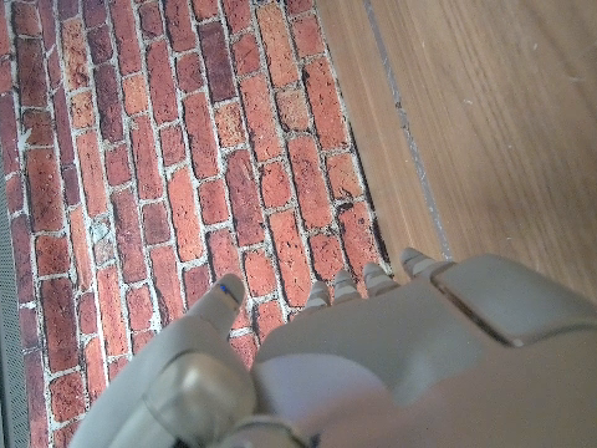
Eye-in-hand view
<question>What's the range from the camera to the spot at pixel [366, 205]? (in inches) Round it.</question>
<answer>22 inches, roughly.</answer>
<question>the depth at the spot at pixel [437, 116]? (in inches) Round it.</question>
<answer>That's 9 inches.</answer>
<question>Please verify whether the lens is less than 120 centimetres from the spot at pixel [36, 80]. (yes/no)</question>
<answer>Yes</answer>
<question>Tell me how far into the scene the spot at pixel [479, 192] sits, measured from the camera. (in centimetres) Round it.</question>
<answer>The spot at pixel [479, 192] sits about 19 centimetres away.</answer>
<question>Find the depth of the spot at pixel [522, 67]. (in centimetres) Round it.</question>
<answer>Roughly 13 centimetres from the viewpoint.</answer>
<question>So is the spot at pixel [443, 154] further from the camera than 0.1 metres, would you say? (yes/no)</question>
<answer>Yes</answer>
